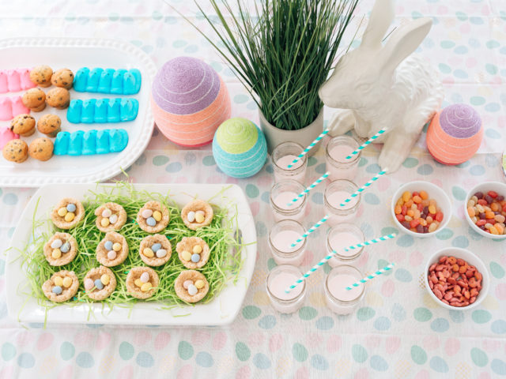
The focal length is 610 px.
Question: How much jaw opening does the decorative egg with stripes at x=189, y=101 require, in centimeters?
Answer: Around 11.7 centimeters

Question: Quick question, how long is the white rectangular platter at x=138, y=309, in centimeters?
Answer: Around 35.1 centimeters

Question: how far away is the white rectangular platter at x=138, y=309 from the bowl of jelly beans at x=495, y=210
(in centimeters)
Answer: Around 55.4 centimeters

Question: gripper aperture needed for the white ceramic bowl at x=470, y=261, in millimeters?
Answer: Around 98 millimeters

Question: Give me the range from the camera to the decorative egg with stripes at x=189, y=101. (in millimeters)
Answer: Around 900 millimeters

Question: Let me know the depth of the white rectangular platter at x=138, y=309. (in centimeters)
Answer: Around 85.7 centimeters

